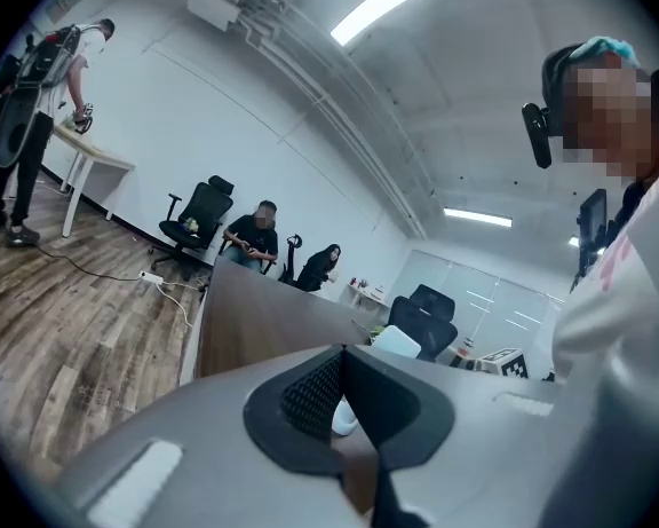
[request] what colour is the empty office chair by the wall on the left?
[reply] The chair is black.
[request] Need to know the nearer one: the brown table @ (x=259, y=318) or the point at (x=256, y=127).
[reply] The brown table @ (x=259, y=318), I think.
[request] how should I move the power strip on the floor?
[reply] Unplug it first and lift it by its body, not by the cables.
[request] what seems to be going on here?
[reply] Probably recording with wearable gear
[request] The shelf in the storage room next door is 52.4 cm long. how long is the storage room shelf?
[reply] The storage room shelf is 52.4 cm long.
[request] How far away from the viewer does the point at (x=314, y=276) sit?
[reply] The camera is 7.3 feet from the point at (x=314, y=276).
